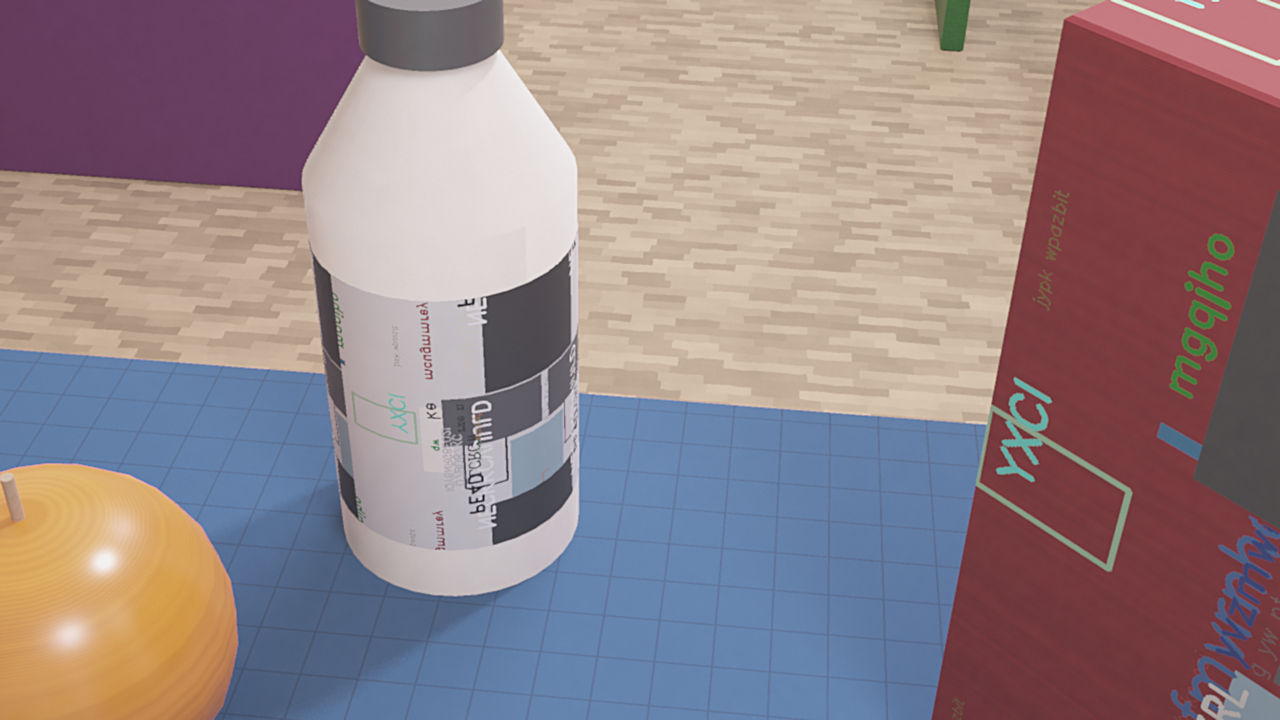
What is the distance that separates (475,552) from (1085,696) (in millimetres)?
147

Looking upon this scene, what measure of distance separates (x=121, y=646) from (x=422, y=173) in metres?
0.109

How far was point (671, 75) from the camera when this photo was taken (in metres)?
2.071

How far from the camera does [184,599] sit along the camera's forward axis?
0.312m

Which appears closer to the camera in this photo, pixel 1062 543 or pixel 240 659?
pixel 1062 543

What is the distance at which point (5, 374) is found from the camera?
45.4 centimetres

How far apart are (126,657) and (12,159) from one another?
167.4cm

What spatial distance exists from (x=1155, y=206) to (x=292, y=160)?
1.629m

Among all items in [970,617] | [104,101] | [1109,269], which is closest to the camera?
[1109,269]

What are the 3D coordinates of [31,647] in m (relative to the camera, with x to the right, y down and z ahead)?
(-0.111, 0.053, 0.293)

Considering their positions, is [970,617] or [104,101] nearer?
[970,617]

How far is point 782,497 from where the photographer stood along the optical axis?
0.418 meters

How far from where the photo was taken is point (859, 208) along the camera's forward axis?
1812mm

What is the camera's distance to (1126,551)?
0.276m

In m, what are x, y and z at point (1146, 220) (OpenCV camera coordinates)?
(0.078, -0.021, 0.246)

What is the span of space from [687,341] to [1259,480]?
135.2 cm

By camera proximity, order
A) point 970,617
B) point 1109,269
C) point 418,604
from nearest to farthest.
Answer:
point 1109,269 → point 970,617 → point 418,604

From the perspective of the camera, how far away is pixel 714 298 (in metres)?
1.661

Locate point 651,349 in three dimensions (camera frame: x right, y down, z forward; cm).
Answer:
(1.1, -1.0, 158.7)

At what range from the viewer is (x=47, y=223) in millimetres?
1754

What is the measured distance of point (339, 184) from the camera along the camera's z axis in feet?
1.091

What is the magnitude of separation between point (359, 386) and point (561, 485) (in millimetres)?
58

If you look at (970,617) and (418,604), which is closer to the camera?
(970,617)
